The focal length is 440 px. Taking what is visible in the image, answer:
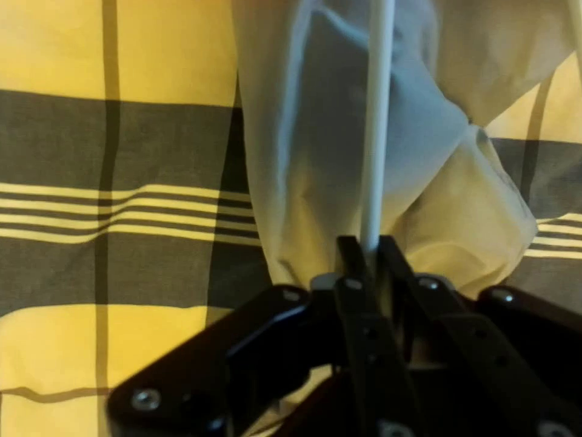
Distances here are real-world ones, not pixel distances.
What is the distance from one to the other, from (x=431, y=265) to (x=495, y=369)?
0.177 meters

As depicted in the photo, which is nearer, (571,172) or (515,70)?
(515,70)

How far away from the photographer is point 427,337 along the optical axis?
4.39 inches

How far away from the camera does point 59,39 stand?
0.269 m

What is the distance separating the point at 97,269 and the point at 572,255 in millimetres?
367

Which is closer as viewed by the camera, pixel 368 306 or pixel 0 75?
pixel 368 306

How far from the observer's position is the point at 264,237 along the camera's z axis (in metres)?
0.261

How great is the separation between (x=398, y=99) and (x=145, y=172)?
0.571 feet

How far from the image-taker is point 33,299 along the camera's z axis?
32.1 cm

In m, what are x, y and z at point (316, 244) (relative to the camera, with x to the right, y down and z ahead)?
(0.014, 0.015, 0.249)

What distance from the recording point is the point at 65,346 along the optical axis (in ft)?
1.100

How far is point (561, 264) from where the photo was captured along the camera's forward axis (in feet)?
1.180

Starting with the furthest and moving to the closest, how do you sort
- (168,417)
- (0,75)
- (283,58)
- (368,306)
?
(0,75)
(283,58)
(368,306)
(168,417)

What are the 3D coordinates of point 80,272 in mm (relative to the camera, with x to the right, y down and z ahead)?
(-153, 39, 320)

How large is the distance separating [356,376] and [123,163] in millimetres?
258

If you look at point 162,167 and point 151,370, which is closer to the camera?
point 151,370

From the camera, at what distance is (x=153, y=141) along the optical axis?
297 millimetres

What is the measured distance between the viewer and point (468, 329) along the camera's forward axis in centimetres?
10.0

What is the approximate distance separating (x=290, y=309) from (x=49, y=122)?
0.246 meters

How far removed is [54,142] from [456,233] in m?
0.256

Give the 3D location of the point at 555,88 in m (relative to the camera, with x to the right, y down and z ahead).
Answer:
(0.188, -0.092, 0.321)

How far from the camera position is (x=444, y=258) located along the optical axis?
0.253 meters

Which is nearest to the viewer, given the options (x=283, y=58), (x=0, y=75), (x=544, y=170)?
(x=283, y=58)
